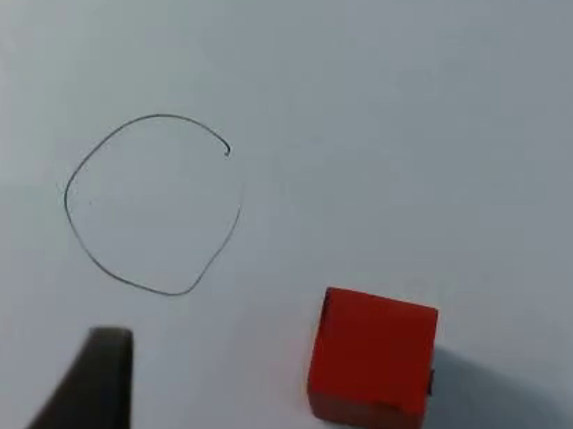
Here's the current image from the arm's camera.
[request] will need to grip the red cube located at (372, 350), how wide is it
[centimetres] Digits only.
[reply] 4.8
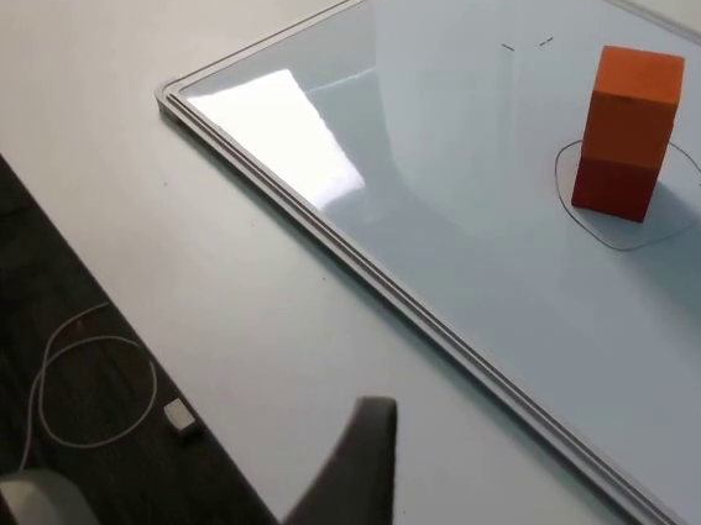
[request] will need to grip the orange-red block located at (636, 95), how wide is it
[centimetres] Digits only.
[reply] 4.8
